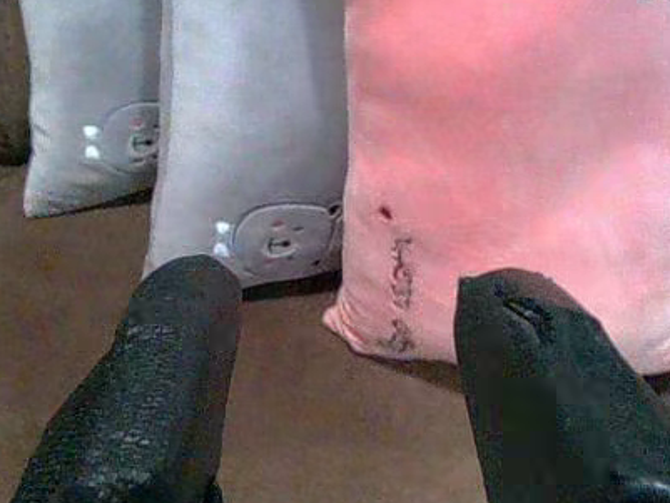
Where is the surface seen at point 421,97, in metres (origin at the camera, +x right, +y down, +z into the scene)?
(0.046, -0.083, 0.370)

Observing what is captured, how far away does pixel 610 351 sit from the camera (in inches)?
3.03

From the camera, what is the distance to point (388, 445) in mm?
484

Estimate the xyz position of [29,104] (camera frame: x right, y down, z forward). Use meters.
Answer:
(-0.280, -0.134, 0.605)

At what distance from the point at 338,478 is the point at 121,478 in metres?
0.428

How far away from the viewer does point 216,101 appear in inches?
17.47

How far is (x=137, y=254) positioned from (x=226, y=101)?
0.598 feet

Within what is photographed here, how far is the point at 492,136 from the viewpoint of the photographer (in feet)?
1.207

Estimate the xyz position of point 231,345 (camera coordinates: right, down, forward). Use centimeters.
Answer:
(-1.4, 1.2, 9.0)

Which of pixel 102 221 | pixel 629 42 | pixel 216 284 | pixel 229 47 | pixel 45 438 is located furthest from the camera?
pixel 102 221

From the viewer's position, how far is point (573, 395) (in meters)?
0.071

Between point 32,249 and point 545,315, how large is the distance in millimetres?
556

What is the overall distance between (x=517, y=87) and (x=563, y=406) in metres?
0.304

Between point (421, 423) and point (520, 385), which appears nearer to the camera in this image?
point (520, 385)

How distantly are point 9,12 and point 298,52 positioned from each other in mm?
287

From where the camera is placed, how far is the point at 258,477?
458mm

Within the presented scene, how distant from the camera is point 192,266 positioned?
9.3 centimetres

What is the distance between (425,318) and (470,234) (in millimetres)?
77

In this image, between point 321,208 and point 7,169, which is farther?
point 7,169

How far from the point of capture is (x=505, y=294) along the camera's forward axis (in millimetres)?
92

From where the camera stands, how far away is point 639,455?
64 millimetres

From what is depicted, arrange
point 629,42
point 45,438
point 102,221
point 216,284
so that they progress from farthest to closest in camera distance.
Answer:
point 102,221 → point 629,42 → point 216,284 → point 45,438

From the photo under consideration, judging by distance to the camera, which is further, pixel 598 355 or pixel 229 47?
pixel 229 47
